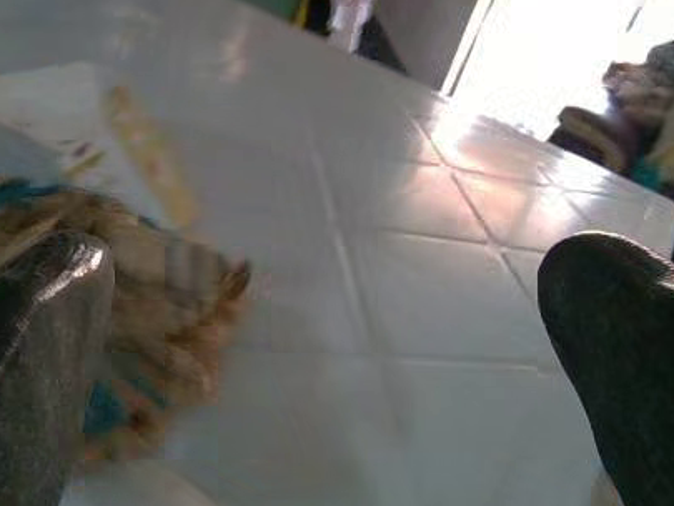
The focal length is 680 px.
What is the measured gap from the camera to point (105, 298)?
9.8 centimetres

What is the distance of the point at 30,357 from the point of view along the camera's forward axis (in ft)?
0.223

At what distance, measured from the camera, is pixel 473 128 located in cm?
62.8

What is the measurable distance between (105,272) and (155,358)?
4.76 inches

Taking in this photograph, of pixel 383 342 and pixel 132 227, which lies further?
pixel 383 342

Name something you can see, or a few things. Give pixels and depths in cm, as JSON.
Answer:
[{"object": "crumpled wrapper", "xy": [168, 295], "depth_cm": 21.7}]

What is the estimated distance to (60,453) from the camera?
0.078 m

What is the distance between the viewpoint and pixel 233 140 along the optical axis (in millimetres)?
417

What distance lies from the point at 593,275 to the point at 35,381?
2.75 inches

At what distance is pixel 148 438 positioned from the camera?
19.5 cm

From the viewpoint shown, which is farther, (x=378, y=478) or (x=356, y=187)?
(x=356, y=187)

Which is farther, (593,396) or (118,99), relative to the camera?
(118,99)

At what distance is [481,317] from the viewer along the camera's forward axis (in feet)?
1.094

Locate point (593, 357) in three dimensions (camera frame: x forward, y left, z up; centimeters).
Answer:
(9.3, -3.3, -1.3)

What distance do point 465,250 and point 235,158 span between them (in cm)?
14.3

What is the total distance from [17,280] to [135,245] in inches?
5.85

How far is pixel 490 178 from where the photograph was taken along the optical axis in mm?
521

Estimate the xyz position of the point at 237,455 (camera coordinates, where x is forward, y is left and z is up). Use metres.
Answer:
(0.205, 0.031, -0.061)
